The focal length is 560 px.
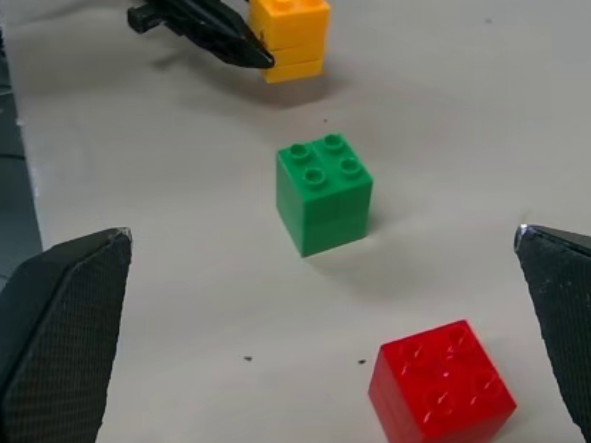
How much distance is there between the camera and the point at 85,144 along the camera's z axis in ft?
0.945

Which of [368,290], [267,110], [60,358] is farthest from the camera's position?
[267,110]

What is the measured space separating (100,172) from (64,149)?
2.8cm

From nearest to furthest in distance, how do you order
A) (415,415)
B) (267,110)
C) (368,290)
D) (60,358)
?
1. (60,358)
2. (415,415)
3. (368,290)
4. (267,110)

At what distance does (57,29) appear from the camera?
357 mm

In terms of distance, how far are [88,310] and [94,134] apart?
9.30 inches

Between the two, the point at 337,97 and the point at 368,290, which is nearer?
the point at 368,290

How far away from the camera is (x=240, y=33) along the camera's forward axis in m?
0.275

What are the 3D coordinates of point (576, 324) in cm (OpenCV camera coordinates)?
(4.2, 1.5, 8.7)

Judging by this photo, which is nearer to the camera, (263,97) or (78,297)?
(78,297)

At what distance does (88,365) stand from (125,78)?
0.275 m

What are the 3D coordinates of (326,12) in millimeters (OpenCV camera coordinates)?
(15, -105, 275)

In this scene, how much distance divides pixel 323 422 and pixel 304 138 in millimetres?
143

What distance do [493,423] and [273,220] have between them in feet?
0.402

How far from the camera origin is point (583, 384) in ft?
0.279

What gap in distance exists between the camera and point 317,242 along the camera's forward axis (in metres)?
0.239

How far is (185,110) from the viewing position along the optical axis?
0.996 feet

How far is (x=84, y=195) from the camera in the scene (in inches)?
10.47

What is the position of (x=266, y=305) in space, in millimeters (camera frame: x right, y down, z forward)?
(-12, 34, 228)

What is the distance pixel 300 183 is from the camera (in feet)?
0.745

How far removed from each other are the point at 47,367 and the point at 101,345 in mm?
19

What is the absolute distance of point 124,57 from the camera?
13.23 inches

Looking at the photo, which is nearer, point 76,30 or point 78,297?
point 78,297
